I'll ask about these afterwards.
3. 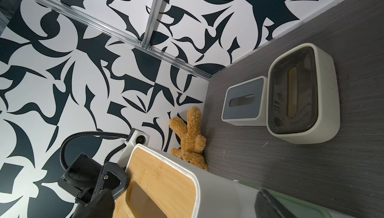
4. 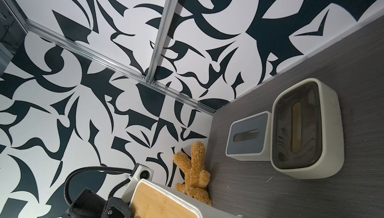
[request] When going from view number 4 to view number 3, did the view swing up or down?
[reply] down
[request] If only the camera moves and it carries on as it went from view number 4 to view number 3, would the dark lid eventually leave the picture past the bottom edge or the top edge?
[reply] the top edge
